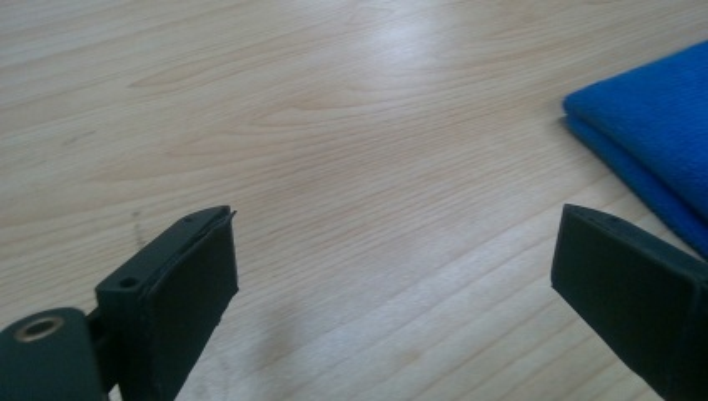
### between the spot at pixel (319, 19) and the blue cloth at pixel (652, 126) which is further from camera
the spot at pixel (319, 19)

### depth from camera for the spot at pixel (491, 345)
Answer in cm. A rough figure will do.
12 cm

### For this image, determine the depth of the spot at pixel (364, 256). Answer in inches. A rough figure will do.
5 in

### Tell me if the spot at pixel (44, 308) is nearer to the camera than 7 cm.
no

